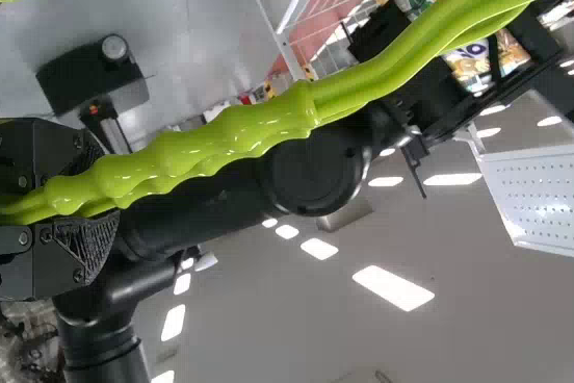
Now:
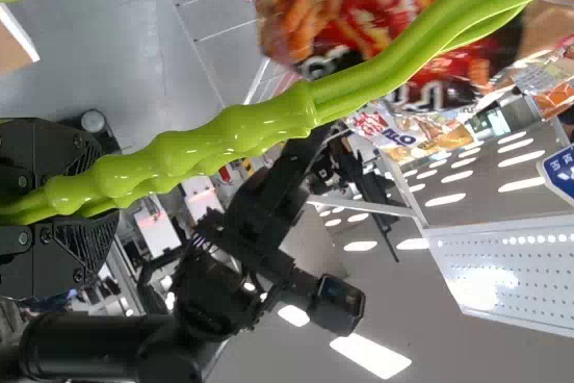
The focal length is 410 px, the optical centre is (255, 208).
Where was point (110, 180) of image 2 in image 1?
moved
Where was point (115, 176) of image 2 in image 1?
moved
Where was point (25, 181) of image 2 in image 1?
on the gripper
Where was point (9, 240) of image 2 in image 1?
on the gripper
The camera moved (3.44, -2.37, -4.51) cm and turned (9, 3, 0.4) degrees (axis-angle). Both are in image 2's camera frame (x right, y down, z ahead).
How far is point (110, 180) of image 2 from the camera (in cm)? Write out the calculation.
In image 1: it moved, so can't triangulate
Depth by eye ≈ 12.9 cm
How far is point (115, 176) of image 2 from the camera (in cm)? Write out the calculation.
In image 1: it moved, so can't triangulate
Depth by eye ≈ 12.9 cm
